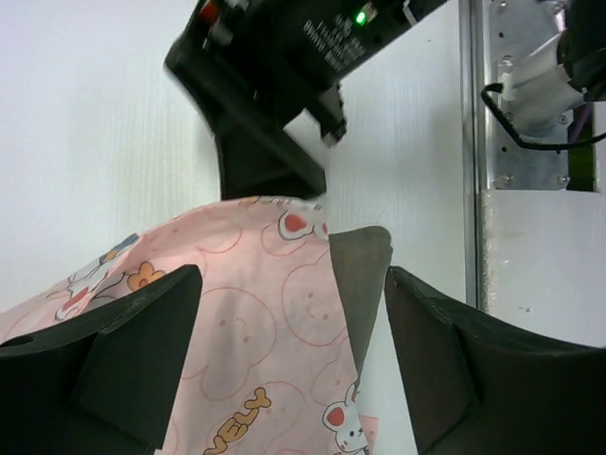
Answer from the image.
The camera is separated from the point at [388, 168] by 36.0 centimeters.
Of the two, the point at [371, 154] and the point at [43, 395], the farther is the point at [371, 154].
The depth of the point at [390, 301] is 13.6 centimeters.
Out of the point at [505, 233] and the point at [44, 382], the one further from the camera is the point at [505, 233].
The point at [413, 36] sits 37.0 centimeters from the camera.
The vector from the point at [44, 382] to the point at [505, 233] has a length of 39.0 centimeters.
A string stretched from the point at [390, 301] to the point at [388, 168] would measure 24.9 centimeters.
